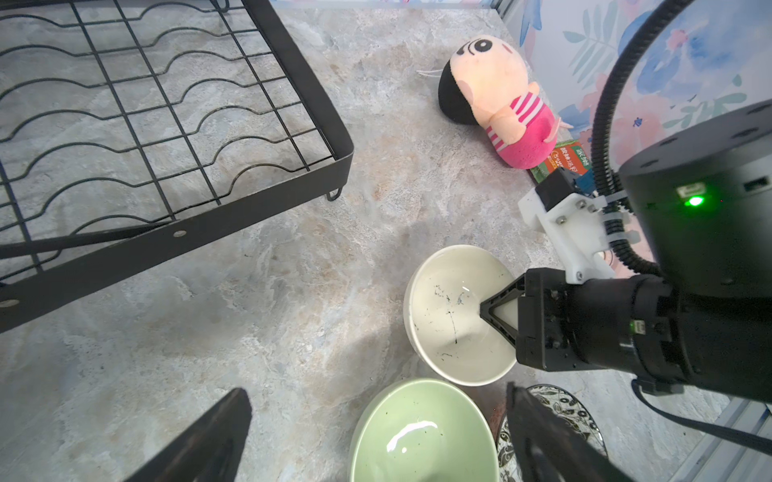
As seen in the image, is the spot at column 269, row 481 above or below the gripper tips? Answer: below
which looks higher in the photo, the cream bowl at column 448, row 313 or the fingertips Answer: the cream bowl at column 448, row 313
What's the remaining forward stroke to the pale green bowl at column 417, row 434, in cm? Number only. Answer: 8
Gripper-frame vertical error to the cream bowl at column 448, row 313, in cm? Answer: down 10
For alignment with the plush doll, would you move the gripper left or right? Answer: right
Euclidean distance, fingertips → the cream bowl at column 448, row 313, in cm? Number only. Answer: 21
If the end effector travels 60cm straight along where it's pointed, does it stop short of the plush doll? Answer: no
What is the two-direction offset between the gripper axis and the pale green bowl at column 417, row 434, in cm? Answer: right 3, down 17
